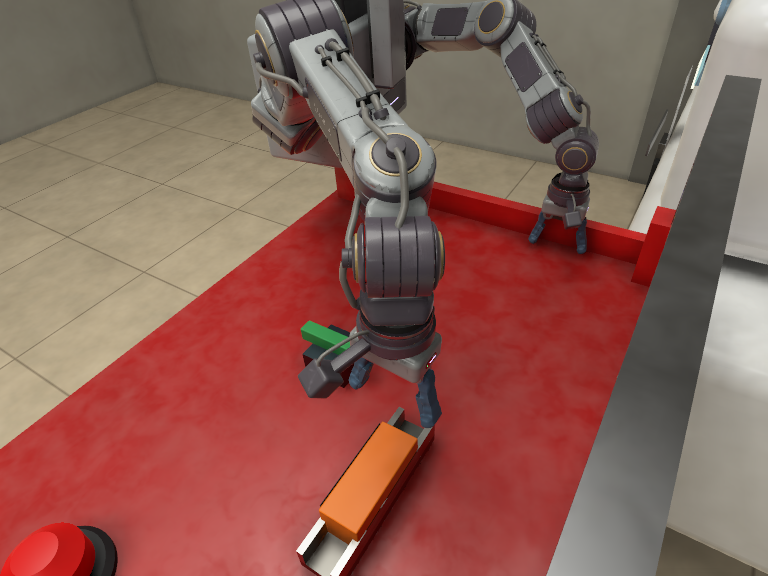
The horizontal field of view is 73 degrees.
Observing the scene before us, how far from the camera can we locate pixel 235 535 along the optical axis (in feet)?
1.925

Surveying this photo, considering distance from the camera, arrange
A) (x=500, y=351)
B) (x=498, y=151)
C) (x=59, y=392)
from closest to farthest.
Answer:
(x=500, y=351) → (x=59, y=392) → (x=498, y=151)

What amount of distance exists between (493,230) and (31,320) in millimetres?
2024

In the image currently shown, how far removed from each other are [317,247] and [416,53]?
440 mm

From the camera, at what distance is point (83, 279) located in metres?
2.324

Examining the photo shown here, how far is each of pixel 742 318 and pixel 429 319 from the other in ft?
2.557

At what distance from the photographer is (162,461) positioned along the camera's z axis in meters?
0.664

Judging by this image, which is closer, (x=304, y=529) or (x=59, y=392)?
(x=304, y=529)

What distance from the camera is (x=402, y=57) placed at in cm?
90.3

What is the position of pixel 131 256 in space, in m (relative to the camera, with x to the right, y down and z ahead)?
(-1.197, -0.149, 2.441)

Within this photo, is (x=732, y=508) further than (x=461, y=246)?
Yes

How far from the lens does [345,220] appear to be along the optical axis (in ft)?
3.530

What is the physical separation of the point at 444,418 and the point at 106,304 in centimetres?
195.3

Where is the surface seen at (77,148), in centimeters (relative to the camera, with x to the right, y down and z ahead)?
(-203.5, -92.6, 342.0)

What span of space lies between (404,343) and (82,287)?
90.42 inches

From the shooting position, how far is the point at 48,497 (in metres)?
0.635

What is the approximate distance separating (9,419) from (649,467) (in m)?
2.077

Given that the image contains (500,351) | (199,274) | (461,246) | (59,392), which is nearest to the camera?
(500,351)

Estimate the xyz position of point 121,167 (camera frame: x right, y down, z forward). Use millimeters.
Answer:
(-1615, -742, 3170)

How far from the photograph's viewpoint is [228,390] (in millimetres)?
748

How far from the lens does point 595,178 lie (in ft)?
9.084

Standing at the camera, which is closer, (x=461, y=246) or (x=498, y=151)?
(x=461, y=246)

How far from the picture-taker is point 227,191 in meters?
2.871
